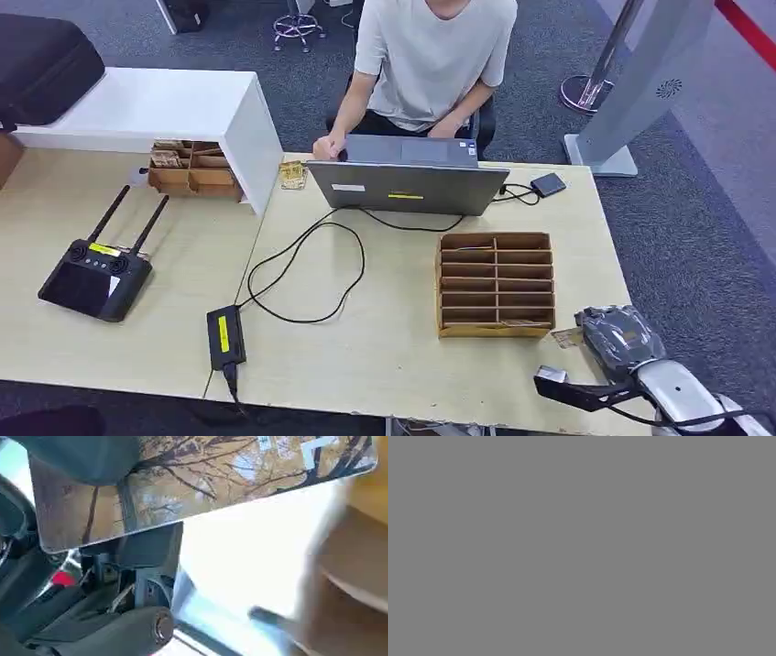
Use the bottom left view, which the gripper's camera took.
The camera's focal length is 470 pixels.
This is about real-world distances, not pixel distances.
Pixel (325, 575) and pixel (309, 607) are 1.3 centimeters apart.
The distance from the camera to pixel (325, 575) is 10.7 centimeters.
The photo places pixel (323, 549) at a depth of 10.7 centimeters.
